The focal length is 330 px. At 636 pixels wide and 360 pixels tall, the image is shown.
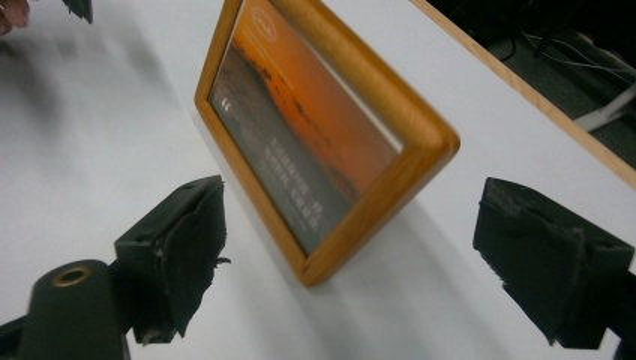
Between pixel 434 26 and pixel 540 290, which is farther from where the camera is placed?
pixel 434 26

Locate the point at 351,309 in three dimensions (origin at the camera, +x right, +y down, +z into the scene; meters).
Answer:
(0.021, 0.079, 0.198)

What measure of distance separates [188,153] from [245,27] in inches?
3.91

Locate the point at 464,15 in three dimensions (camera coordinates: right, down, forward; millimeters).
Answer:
(744, -832, 1643)

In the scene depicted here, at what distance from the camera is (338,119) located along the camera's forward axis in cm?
16.2

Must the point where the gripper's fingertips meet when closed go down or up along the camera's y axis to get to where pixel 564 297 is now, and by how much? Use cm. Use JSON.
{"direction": "down", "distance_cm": 1.8}

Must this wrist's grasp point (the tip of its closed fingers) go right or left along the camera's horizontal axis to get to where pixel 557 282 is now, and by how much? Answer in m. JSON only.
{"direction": "right", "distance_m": 0.041}

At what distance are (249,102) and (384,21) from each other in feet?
0.834

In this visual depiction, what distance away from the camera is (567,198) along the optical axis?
0.896ft

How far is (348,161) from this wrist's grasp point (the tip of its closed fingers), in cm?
5.1

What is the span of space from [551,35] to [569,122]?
5.402 feet

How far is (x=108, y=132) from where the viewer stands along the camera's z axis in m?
0.242

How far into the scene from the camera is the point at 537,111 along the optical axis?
33.1cm

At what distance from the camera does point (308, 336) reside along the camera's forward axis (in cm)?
18.6

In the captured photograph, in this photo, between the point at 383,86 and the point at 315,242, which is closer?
the point at 383,86

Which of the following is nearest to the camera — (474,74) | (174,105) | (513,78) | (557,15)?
(174,105)

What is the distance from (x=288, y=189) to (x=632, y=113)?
6.697 ft

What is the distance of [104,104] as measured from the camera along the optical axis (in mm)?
256

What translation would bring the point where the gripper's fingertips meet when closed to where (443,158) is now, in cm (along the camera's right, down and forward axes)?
(4.1, -1.5, 1.8)

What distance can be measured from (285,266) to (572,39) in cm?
223.8

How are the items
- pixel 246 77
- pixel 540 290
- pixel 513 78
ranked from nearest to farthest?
pixel 540 290 → pixel 246 77 → pixel 513 78

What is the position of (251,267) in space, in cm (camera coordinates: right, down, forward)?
(-4.1, 5.5, 20.3)

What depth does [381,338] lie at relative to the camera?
19.1 centimetres

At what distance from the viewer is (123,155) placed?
0.234m

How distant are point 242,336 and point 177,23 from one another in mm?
300

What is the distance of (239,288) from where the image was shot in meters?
0.195

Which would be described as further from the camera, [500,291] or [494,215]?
[500,291]
